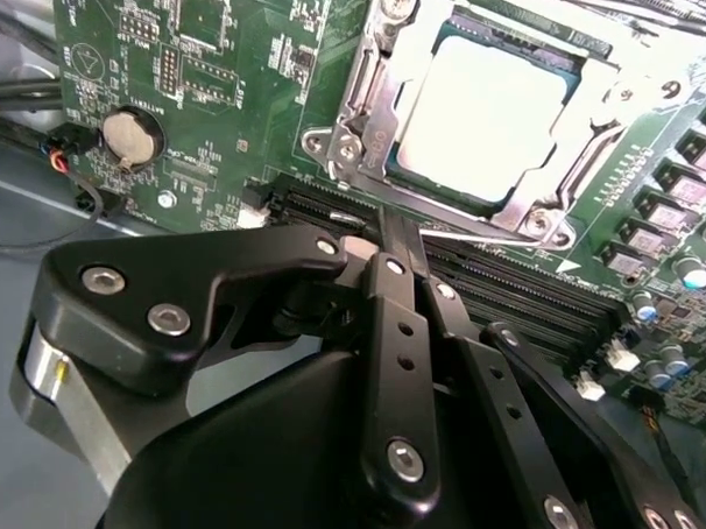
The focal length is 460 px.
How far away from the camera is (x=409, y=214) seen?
0.558ft

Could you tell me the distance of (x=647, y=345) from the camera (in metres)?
0.164

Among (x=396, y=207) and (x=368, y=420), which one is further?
(x=396, y=207)

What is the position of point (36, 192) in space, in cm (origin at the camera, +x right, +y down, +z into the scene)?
(-13.4, -3.0, 19.4)

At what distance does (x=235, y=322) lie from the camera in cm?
9.7

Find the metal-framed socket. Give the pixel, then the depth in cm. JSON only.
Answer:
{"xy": [371, 127], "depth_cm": 14.8}

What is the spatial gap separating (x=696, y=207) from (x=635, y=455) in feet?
0.319

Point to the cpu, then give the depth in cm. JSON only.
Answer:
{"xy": [479, 110], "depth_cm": 13.7}

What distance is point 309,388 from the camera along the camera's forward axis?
7.7 centimetres

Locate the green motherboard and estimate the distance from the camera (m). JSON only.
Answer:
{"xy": [218, 60], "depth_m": 0.152}

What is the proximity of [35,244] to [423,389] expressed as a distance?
16.1 centimetres

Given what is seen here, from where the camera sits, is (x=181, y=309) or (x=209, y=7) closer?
(x=181, y=309)

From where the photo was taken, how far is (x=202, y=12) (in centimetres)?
14.4

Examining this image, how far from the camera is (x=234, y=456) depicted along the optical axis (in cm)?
6.0

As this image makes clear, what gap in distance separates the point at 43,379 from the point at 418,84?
118mm

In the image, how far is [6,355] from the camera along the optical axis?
14.1 cm

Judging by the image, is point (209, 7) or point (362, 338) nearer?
point (362, 338)

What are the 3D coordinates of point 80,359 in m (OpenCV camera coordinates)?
(-0.041, 0.014, 0.069)

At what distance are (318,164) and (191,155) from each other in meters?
0.050

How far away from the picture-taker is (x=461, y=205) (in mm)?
160
